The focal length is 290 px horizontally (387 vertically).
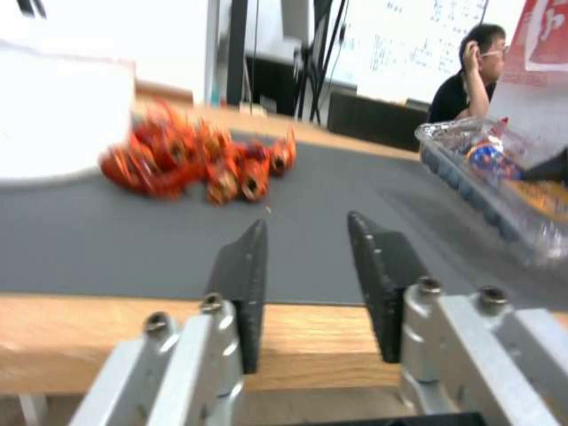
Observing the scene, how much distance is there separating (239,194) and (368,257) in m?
0.20

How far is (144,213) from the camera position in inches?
9.15

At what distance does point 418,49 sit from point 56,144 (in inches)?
119.18

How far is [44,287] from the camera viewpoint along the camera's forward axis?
0.501 feet

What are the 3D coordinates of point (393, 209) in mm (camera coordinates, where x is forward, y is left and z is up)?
(341, -129, 5)

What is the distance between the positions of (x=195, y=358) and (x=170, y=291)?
113mm

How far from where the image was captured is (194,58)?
658mm

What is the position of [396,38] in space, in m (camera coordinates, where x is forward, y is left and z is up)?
(2.580, -1.016, 1.198)

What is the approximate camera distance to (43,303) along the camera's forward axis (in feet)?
0.48

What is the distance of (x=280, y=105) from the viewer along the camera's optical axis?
8.916 feet

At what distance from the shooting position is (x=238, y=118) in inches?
25.36

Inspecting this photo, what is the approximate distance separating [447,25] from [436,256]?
3039 millimetres

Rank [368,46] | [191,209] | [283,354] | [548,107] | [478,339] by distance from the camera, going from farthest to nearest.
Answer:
[368,46], [548,107], [191,209], [283,354], [478,339]

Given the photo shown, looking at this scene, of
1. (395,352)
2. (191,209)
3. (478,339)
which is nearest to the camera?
(478,339)

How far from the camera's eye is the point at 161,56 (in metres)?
0.64

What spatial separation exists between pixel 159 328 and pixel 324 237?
19.2cm

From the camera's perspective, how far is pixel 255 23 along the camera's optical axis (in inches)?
97.42

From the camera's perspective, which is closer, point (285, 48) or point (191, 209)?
point (191, 209)

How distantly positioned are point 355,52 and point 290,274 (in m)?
2.68

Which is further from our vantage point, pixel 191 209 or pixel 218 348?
pixel 191 209

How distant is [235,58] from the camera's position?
2.738 feet

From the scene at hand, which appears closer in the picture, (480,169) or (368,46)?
(480,169)

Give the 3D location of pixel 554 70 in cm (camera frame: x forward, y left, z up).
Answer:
(40.1, -37.9, 15.3)
